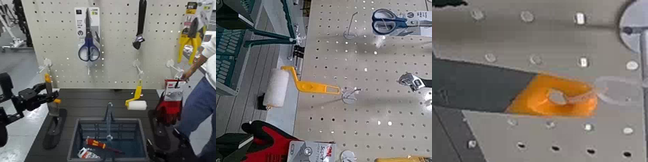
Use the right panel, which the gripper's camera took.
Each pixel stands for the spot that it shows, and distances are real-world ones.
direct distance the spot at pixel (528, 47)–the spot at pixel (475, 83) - 6 cm
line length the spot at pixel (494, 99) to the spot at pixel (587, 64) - 7 cm
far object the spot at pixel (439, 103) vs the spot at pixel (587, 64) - The spot at pixel (587, 64)
